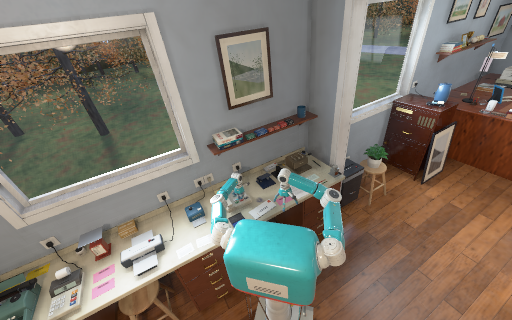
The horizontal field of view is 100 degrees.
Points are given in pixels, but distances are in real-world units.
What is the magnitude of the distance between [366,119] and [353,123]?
0.786ft

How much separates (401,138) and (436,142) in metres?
0.366

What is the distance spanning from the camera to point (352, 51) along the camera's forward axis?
5.130ft

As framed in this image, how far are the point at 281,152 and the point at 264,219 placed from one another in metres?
0.822

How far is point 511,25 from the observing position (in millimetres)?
3562

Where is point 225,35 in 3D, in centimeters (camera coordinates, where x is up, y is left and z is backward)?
(84.1, 20.6, -145.1)

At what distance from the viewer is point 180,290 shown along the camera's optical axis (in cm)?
206.1

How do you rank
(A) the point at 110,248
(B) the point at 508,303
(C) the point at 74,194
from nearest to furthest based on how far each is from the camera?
(C) the point at 74,194
(A) the point at 110,248
(B) the point at 508,303

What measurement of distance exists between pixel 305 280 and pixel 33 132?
13.490m

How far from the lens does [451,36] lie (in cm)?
284.2

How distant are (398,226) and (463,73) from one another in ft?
9.840

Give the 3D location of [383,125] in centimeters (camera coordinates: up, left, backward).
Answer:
(48.0, -177.3, -298.6)

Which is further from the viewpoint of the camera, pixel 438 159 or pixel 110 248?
pixel 438 159

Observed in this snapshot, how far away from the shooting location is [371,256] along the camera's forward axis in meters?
2.130

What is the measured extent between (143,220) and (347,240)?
2.016m

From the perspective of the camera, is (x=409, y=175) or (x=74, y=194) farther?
(x=409, y=175)

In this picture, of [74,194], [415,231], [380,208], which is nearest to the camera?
[74,194]

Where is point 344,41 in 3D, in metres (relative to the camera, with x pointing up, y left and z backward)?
(0.849, -0.634, -1.539)

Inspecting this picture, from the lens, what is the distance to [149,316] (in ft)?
6.245

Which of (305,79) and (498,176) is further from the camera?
(498,176)

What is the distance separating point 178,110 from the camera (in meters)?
1.529

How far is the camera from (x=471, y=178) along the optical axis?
2.850 metres

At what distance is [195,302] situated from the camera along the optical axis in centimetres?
173.5
